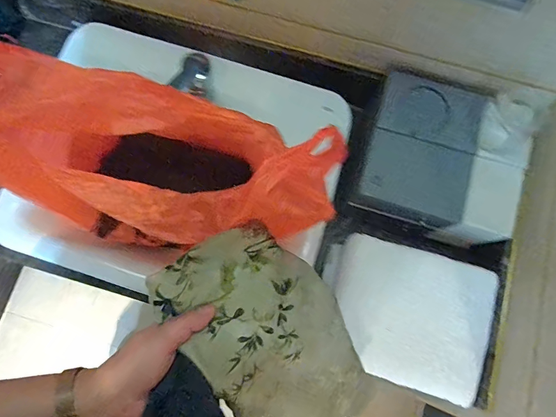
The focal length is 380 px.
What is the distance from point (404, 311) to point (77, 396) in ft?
1.610

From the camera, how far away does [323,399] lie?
40.9 centimetres

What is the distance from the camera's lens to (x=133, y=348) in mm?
313

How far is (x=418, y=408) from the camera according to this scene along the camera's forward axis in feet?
4.482

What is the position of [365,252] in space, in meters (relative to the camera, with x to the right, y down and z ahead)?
(0.136, 0.074, 0.630)

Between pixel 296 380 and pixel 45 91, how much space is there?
0.445 metres

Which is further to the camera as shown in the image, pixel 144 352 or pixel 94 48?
pixel 94 48

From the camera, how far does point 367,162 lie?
0.696 metres

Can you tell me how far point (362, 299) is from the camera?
0.622 m

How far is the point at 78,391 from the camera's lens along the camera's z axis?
288mm

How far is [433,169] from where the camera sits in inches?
27.05

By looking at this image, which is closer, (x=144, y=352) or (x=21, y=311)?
(x=144, y=352)

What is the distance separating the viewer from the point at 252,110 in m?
0.746

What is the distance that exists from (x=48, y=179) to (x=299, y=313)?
38.8 cm

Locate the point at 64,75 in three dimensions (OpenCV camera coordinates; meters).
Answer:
(-0.264, -0.164, 0.444)

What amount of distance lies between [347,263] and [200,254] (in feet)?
1.140

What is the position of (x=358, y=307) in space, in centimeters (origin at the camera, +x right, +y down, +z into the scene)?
(12.5, 16.1, 62.1)

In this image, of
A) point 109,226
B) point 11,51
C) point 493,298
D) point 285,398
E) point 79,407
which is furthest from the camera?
point 493,298

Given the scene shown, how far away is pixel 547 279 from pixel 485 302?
88 mm

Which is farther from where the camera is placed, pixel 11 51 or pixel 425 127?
pixel 425 127

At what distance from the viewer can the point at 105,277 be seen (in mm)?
611

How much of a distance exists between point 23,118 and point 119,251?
0.251m

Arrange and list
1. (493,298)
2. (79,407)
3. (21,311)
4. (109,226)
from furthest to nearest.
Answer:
(21,311), (493,298), (109,226), (79,407)
